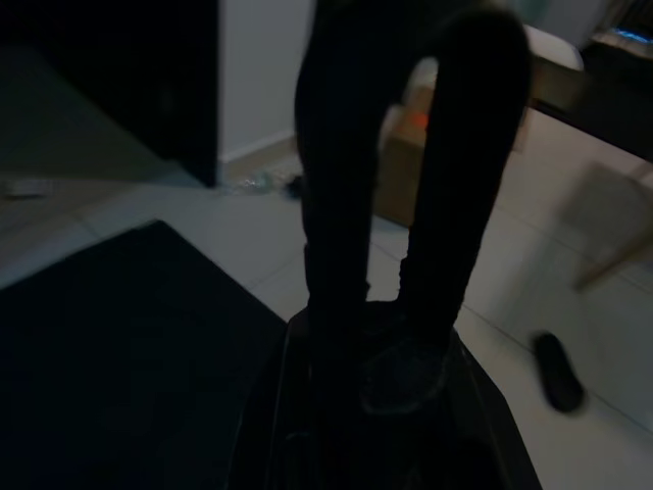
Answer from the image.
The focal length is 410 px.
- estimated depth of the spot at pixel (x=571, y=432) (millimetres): 872
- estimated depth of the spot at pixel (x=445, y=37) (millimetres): 74
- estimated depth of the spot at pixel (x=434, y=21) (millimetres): 72
